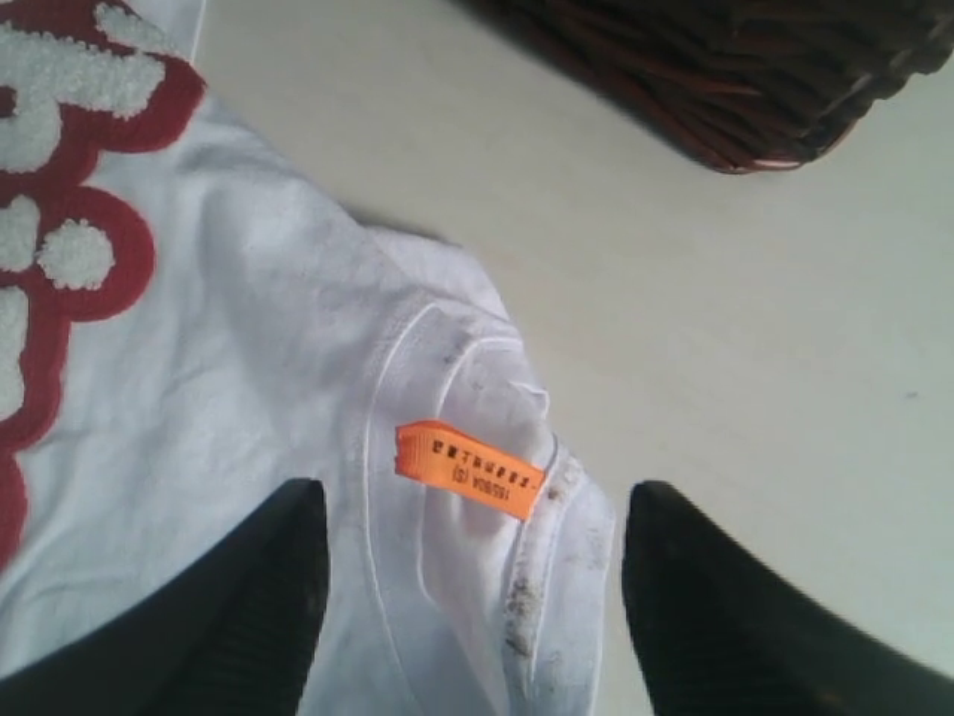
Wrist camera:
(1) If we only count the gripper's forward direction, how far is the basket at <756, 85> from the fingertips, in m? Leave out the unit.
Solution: 0.123
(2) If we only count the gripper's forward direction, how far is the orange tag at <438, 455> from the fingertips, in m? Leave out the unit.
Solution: 0.079
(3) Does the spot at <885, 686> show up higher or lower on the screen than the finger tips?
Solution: lower
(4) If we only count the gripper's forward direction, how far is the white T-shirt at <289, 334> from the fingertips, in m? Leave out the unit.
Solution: 0.131
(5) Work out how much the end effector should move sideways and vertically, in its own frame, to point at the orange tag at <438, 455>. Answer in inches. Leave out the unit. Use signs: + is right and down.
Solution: -0.4, 1.2
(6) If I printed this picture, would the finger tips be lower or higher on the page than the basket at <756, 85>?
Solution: lower
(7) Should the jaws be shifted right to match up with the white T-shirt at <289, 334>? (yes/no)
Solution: no
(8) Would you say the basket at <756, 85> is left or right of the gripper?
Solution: right
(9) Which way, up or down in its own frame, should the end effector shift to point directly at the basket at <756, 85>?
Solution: up
